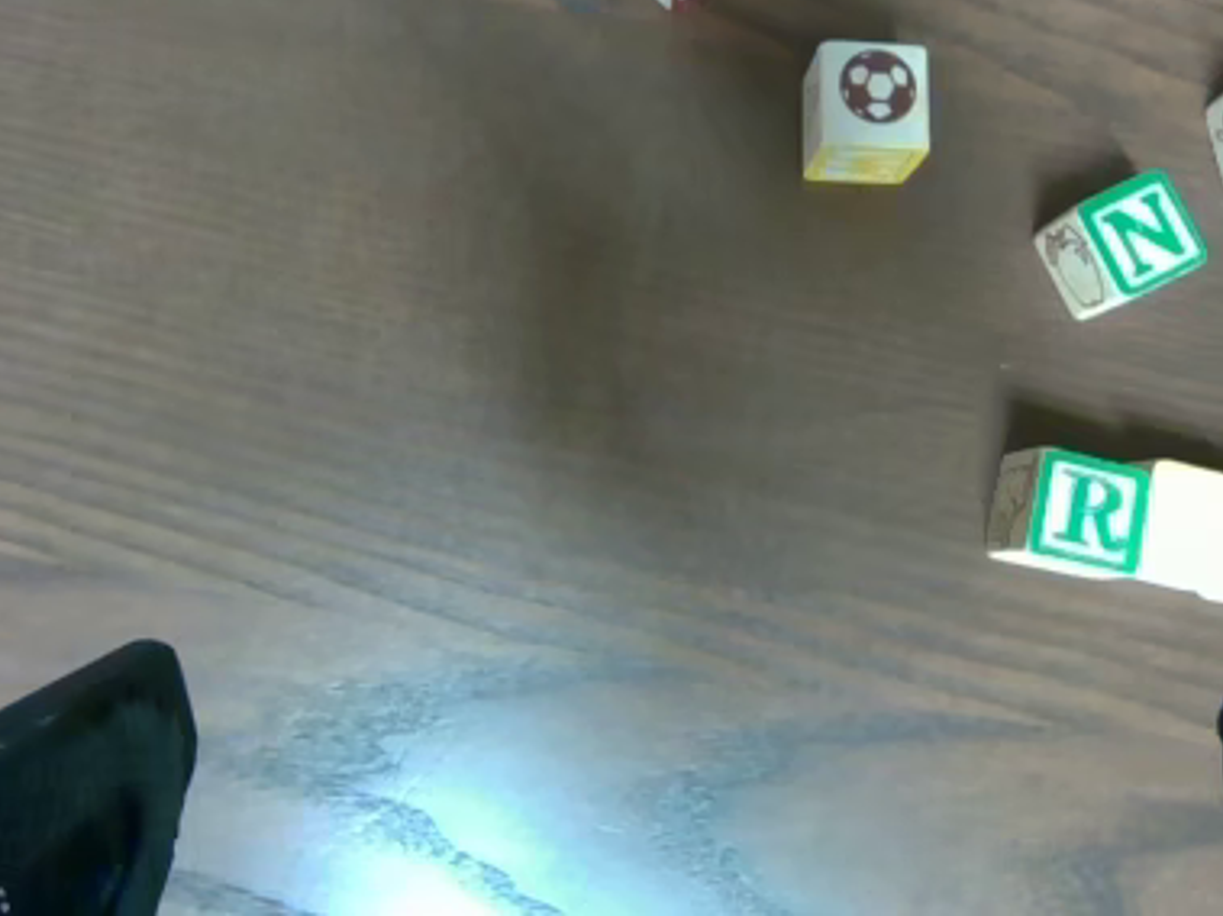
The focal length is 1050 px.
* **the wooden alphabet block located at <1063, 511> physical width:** 3.8 cm
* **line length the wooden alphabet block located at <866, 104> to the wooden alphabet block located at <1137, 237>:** 8.2 cm
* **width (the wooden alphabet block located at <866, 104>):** 3.3 cm
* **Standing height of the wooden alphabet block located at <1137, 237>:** 3.0 cm
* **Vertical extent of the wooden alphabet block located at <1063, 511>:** 3.0 cm
